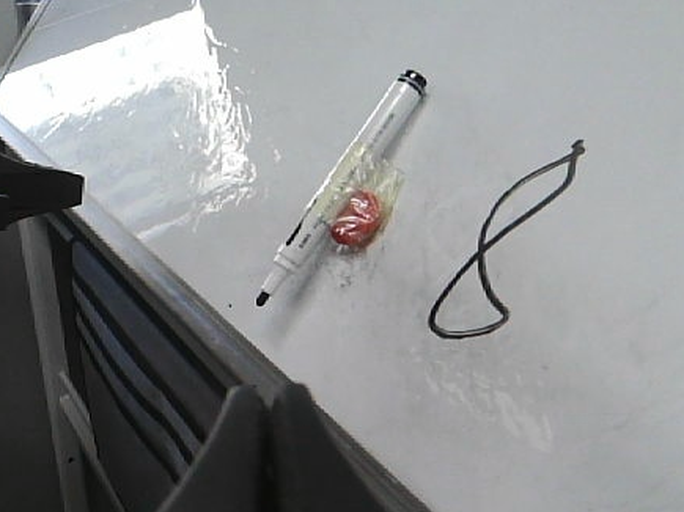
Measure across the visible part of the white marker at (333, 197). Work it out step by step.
Real size ≈ 14.3 cm
Opposite edges: (258, 305), (419, 74)
Apparent size = sqrt((419 - 258)^2 + (305 - 74)^2) = 282 px
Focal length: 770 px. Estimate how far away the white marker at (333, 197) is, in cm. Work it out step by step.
Depth = focal length * real size / apparent size = 770 * 14.3 / 282 = 39.0 cm
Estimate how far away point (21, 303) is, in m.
1.132
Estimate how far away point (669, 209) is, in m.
0.276
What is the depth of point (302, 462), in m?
0.087
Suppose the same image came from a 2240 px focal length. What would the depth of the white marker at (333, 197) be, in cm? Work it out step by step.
Depth = focal length * real size / apparent size = 2240 * 14.3 / 282 = 113.6 cm
